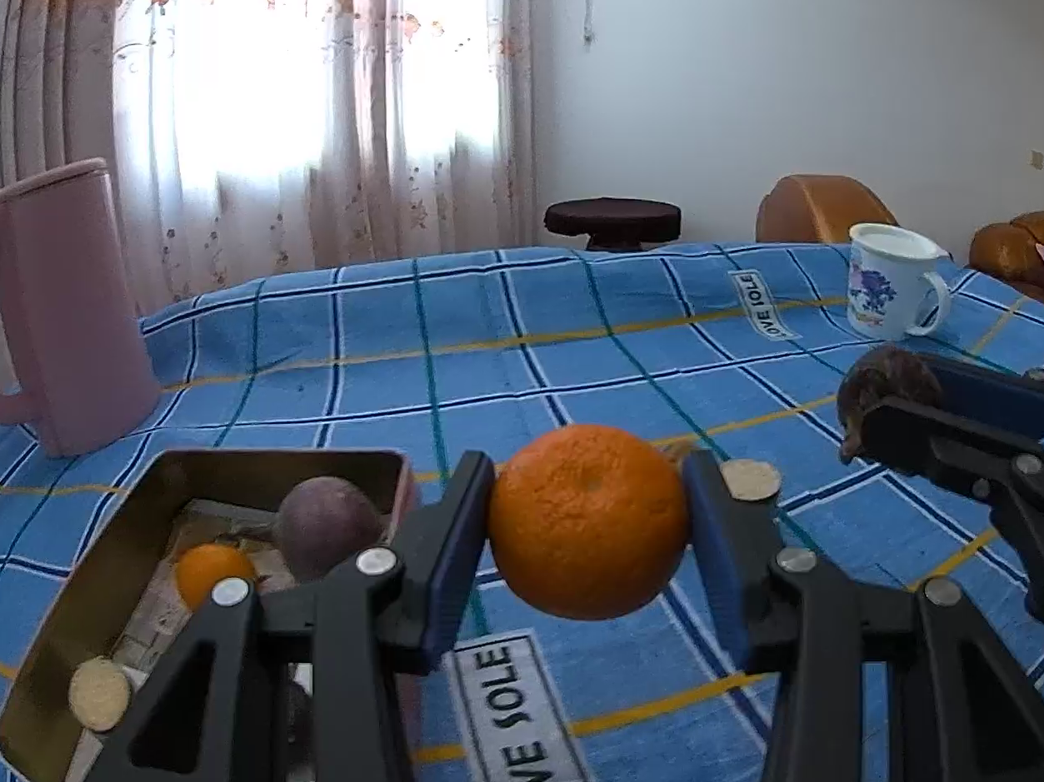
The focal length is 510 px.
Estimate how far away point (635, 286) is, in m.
0.459
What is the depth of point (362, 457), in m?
0.209
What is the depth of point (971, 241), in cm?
213.4
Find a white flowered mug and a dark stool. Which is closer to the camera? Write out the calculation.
White flowered mug: pixel (891, 281), depth ≈ 41.1 cm
Dark stool: pixel (617, 225), depth ≈ 206.2 cm
Depths: 41.1 < 206.2
Closer to the camera: white flowered mug
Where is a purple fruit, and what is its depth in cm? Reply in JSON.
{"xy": [326, 522], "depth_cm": 17.1}
